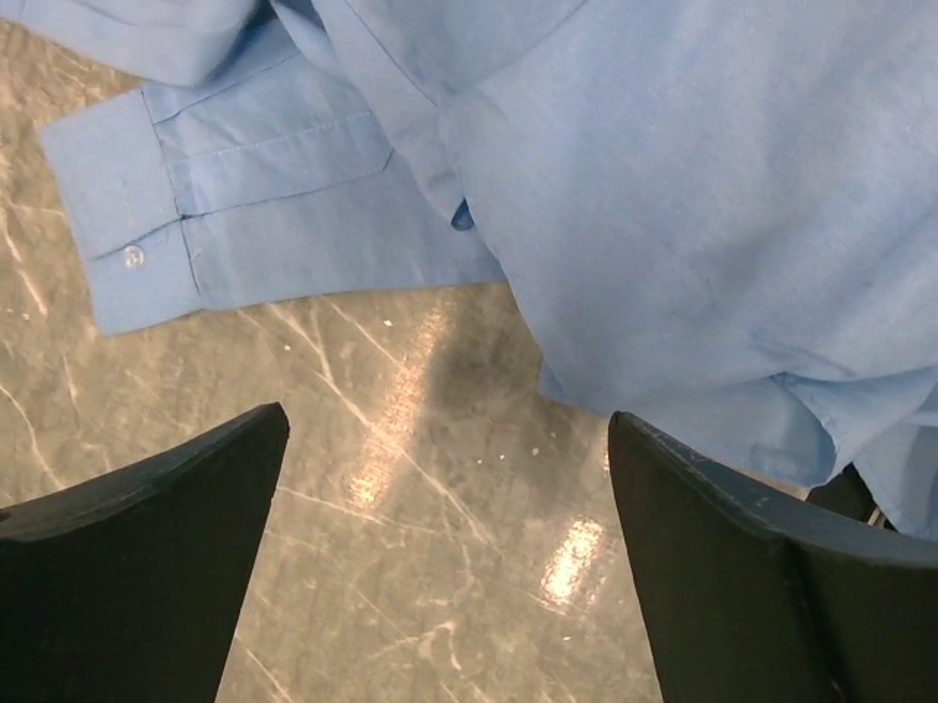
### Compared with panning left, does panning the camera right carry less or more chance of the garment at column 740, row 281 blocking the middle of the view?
More.

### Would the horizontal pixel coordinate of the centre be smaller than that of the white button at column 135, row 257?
No.

